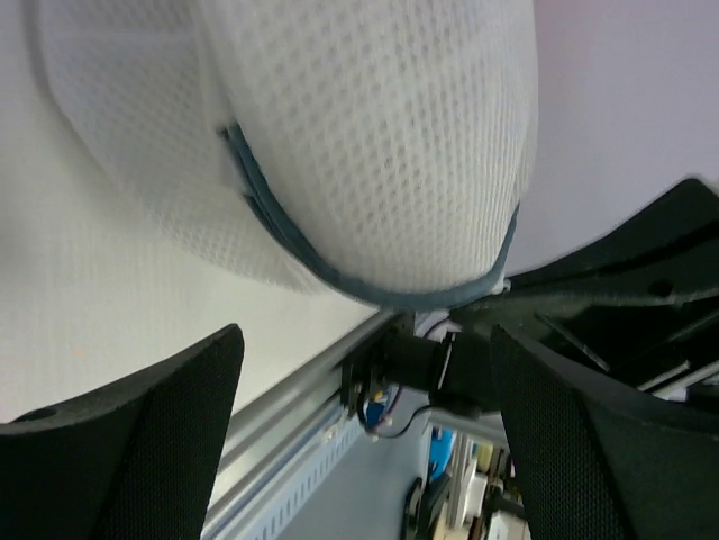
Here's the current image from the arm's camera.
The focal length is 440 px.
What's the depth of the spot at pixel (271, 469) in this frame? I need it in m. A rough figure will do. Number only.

0.34

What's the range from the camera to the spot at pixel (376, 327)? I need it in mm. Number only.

496

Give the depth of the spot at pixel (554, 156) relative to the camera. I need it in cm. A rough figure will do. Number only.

67

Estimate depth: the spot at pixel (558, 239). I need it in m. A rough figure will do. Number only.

0.69

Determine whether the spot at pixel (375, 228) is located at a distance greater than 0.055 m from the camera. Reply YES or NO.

YES

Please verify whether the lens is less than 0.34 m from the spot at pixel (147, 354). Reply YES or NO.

YES

